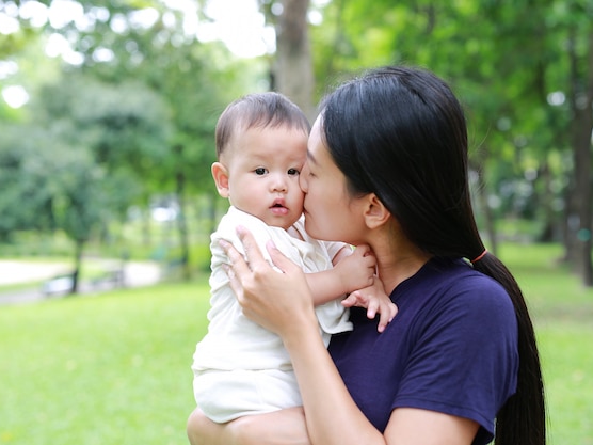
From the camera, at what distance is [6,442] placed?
19.2 ft

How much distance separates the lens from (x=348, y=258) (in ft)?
5.64

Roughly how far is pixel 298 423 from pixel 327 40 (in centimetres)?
1667

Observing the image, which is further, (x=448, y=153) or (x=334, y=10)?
(x=334, y=10)

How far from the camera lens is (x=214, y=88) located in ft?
69.9

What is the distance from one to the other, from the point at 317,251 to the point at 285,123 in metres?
0.38

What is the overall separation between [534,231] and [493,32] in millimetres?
27420

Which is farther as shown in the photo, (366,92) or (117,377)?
(117,377)

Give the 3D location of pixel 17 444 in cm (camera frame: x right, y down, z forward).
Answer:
(-233, 186, 577)

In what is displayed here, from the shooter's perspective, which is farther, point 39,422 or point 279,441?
point 39,422

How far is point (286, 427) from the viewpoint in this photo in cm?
153

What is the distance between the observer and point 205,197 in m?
34.0

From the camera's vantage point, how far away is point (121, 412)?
6.58 m

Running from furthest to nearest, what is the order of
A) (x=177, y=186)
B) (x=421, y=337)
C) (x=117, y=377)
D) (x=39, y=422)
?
(x=177, y=186) > (x=117, y=377) > (x=39, y=422) > (x=421, y=337)

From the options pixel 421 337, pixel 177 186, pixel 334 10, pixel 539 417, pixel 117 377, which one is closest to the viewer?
pixel 421 337

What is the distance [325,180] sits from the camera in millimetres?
1669

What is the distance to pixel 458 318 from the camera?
4.82 feet

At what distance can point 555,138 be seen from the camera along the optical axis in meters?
20.4

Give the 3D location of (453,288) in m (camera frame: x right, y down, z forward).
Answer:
(0.35, 0.15, 1.54)

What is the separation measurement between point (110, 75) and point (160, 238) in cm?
2848

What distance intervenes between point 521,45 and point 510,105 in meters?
4.43

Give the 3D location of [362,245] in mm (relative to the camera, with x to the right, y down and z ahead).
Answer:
(167, 60, 1749)

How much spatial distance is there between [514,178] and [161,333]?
2980 centimetres
